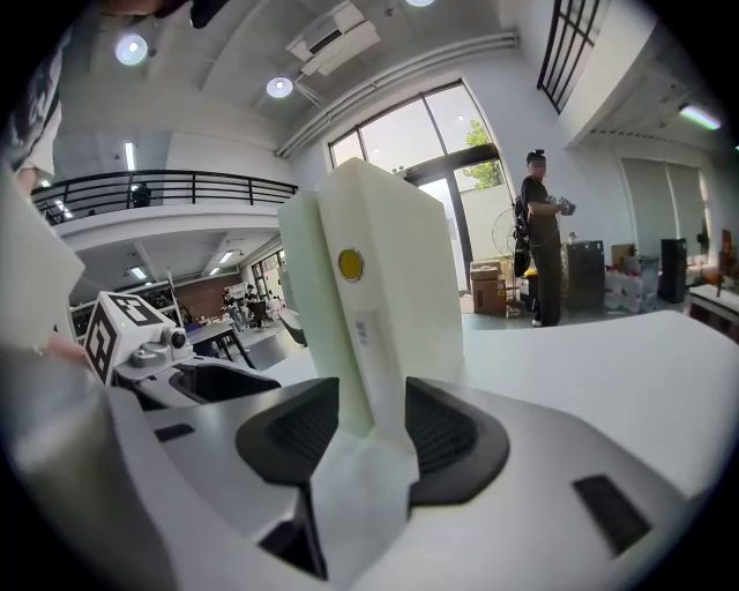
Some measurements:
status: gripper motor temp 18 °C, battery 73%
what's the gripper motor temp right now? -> 18 °C
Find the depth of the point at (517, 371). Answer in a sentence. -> I'd say 0.25 m.
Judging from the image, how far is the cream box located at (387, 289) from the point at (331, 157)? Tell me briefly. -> Roughly 5.13 m in a straight line.
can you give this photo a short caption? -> gripper view of pale boxes in a bright workshop
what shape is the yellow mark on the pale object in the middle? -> it's round, like a small circle.
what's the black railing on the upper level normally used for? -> stopping people from falling off
